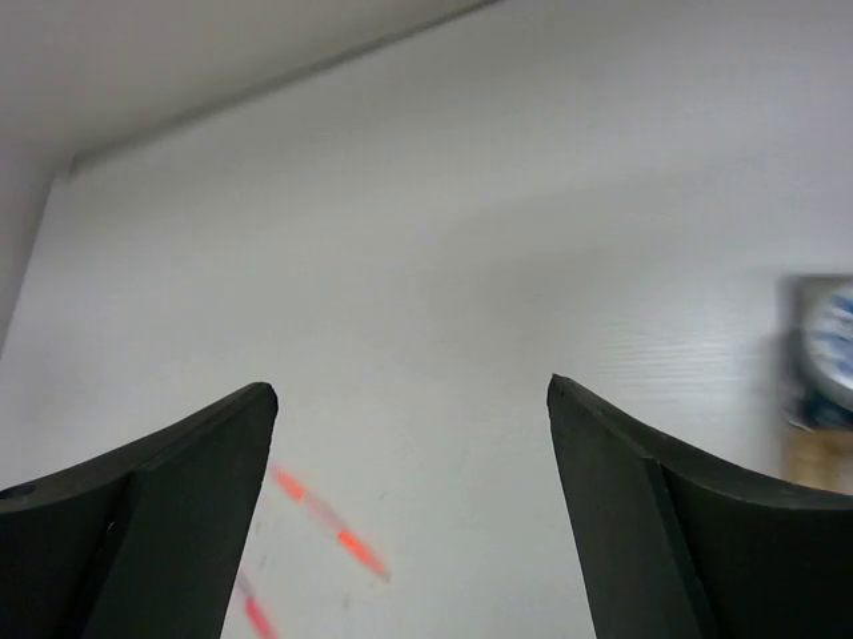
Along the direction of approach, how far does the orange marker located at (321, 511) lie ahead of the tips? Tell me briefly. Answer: Something like 7.5 cm.
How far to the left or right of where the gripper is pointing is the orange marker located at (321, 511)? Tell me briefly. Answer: Just about 8.1 cm left.
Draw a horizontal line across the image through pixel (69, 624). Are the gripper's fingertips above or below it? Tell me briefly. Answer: In the image, the gripper's fingertips are above pixel (69, 624).
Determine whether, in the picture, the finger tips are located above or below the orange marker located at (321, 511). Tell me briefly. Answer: In the picture, the finger tips are above the orange marker located at (321, 511).
